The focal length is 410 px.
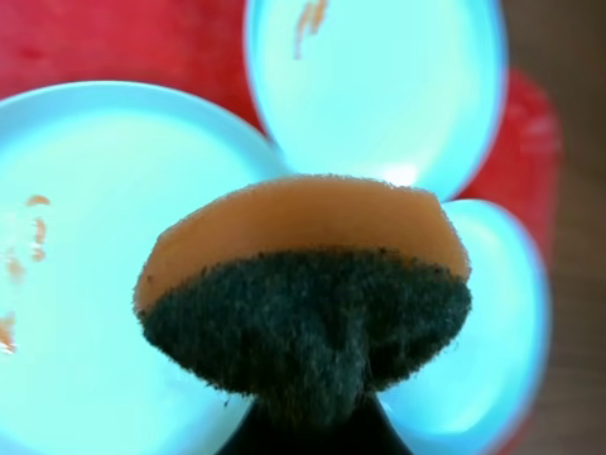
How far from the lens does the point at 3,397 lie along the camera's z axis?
0.556 feet

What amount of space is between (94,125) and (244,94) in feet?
0.25

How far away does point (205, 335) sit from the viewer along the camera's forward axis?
0.07m

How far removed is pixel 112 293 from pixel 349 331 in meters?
0.15

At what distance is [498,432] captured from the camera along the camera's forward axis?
30.6 centimetres

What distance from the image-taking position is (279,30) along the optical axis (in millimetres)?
213

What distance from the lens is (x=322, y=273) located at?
0.210 feet

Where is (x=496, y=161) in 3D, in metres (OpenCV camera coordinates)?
(0.154, -0.053, 0.319)

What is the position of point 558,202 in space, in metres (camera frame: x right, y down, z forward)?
(0.235, -0.023, 0.366)

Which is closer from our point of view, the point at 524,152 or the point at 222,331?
the point at 222,331

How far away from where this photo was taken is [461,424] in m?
0.30

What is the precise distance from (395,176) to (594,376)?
326 mm

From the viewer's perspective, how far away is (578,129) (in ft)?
1.26

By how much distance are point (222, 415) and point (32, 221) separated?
0.13 m

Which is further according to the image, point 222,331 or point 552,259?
point 552,259

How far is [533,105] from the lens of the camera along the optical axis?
338 mm

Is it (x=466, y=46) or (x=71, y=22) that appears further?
(x=466, y=46)
